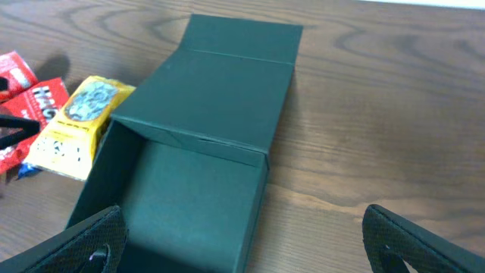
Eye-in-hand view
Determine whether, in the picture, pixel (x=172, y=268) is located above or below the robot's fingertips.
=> below
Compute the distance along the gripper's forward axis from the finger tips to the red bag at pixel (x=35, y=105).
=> 28.1 centimeters
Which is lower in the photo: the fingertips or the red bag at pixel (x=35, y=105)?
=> the fingertips
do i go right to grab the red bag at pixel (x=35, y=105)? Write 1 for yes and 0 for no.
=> 0
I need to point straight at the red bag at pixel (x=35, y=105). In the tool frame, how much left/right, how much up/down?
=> 31.2 centimeters to the left, 4.2 centimeters down
